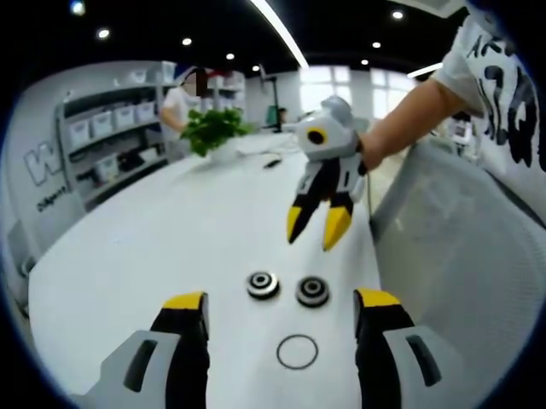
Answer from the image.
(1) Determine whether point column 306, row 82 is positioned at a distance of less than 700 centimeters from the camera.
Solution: yes
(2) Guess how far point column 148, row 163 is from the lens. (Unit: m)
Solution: It's roughly 1.875 meters from the lens.
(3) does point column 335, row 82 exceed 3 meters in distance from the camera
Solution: yes
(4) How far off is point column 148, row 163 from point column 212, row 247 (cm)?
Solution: Estimated: 231.6 centimeters.
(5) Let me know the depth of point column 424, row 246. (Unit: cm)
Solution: Estimated at 20.8 centimeters.
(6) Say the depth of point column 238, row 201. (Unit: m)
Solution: Roughly 0.475 meters from the viewpoint.
